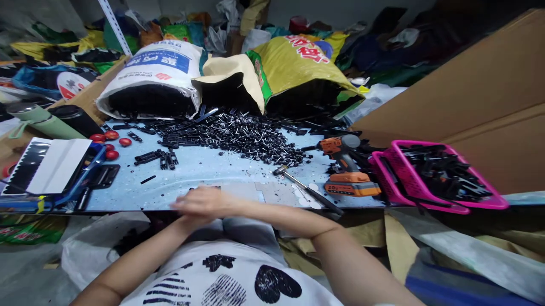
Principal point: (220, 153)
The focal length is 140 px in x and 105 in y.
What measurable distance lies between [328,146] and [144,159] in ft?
2.168

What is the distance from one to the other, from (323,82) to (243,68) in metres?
0.405

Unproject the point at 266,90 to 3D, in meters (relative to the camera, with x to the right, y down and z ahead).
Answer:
(0.224, -0.407, 0.660)

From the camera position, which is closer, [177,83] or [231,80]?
[177,83]

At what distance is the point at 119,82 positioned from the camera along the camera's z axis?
534 millimetres

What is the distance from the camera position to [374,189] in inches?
15.36

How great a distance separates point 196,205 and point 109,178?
0.407 m

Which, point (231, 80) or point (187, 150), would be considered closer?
point (187, 150)

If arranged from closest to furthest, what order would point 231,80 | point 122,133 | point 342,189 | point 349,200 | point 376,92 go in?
point 342,189 < point 349,200 < point 122,133 < point 231,80 < point 376,92

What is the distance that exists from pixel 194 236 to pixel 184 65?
0.981 metres

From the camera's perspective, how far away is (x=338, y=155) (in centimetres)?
44.9

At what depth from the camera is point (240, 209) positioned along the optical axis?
0.264 m

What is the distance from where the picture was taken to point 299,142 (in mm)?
644

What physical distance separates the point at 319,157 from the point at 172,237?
2.143ft

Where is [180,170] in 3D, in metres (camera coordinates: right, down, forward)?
(-0.150, 0.087, 0.506)

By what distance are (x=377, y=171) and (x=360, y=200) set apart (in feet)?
0.597

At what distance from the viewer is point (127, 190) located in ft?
1.444

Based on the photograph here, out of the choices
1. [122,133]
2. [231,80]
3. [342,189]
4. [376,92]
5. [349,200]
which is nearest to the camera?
[342,189]

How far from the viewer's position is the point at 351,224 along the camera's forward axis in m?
0.610

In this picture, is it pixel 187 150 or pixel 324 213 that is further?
pixel 324 213

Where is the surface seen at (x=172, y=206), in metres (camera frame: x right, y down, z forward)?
(-0.087, 0.129, 0.248)

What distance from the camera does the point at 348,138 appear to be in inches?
15.97

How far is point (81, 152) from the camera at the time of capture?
41.0cm
